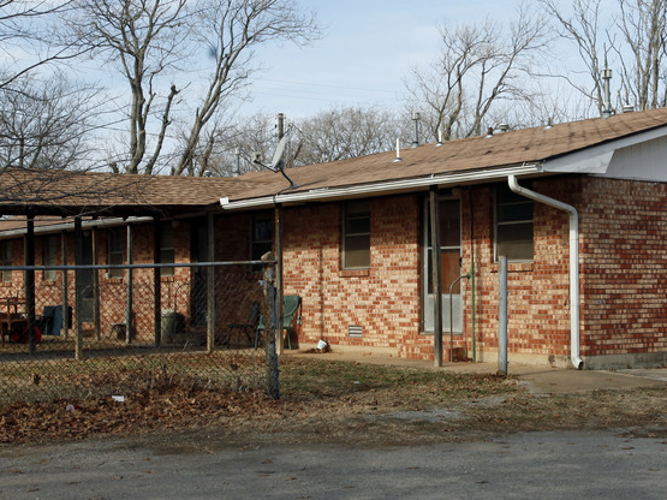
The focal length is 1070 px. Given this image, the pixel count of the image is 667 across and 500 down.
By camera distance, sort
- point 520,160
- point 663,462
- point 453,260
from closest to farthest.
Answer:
point 663,462 → point 520,160 → point 453,260

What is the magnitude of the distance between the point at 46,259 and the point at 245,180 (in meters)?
7.83

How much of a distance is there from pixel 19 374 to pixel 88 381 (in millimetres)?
1934

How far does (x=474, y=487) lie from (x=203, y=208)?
1376cm

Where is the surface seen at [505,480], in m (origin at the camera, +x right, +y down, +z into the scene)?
(1.16, 1.56, 7.19)

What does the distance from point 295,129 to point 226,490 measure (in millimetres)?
49342

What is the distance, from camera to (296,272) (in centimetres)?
1996

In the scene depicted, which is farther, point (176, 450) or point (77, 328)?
point (77, 328)

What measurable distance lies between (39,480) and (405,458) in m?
2.61

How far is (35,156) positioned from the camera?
1158cm

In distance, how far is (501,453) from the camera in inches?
325

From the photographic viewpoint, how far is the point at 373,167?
64.0 feet

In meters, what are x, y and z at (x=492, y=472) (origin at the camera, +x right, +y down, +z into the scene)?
(1.11, 1.57, 7.46)

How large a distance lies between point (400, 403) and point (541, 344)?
3939 millimetres

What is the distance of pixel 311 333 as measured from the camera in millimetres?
19420

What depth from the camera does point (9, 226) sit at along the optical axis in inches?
1157

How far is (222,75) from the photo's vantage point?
43.5m

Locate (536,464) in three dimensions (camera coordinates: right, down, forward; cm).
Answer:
(149, 158, 777)

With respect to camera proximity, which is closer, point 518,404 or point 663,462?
point 663,462

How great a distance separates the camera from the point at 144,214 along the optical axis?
2080cm

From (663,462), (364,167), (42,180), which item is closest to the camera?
(663,462)

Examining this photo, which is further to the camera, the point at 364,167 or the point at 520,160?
the point at 364,167

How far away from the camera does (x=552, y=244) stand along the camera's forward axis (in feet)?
47.4
